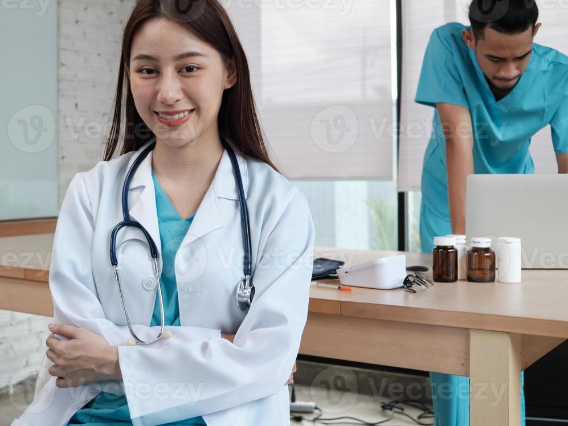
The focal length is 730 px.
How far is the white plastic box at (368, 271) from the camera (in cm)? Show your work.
Edge pixels: (339, 280), (406, 269)
Actual span ≈ 15.8 cm
Apparent span = √((406 - 339)² + (280 - 269)²) = 68 px
Distance from the camera = focal length × actual span / apparent span = 730 × 15.8 / 68 = 169.6 cm
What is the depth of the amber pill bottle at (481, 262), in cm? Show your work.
Edge pixels: (481, 237), (481, 282)
Actual span ≈ 11.0 cm
Apparent span = 282 - 237 = 45 px
Distance from the camera = focal length × actual span / apparent span = 730 × 11.0 / 45 = 178.4 cm
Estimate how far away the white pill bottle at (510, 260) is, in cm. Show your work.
Edge pixels: (509, 237), (508, 283)
Actual span ≈ 11.2 cm
Apparent span = √((509 - 508)² + (283 - 237)²) = 46 px
Distance from the camera = focal length × actual span / apparent span = 730 × 11.2 / 46 = 177.7 cm
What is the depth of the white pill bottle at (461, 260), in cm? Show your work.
Edge pixels: (455, 234), (465, 281)
Actual span ≈ 11.9 cm
Apparent span = √((465 - 455)² + (281 - 234)²) = 48 px
Distance from the camera = focal length × actual span / apparent span = 730 × 11.9 / 48 = 181.0 cm
